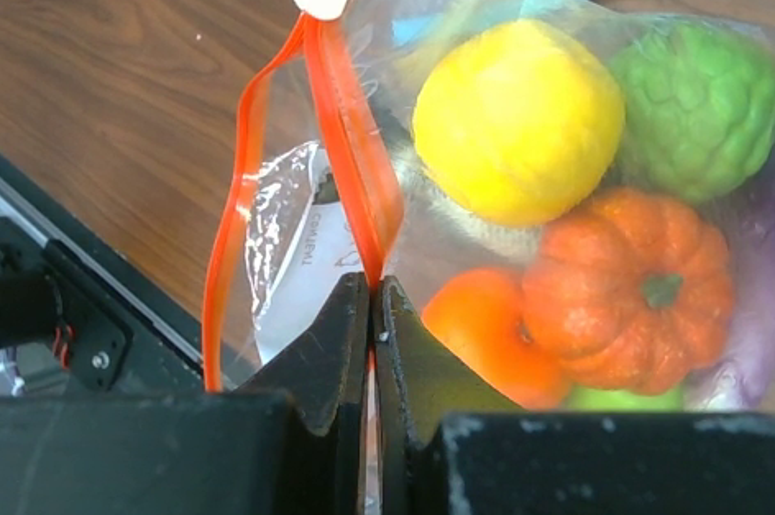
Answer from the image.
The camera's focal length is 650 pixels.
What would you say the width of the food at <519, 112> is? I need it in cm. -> 7.4
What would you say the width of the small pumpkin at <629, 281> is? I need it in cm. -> 7.8
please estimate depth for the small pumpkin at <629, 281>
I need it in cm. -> 24.2
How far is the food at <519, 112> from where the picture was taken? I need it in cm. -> 22.9
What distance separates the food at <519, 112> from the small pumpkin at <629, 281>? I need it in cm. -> 7.7
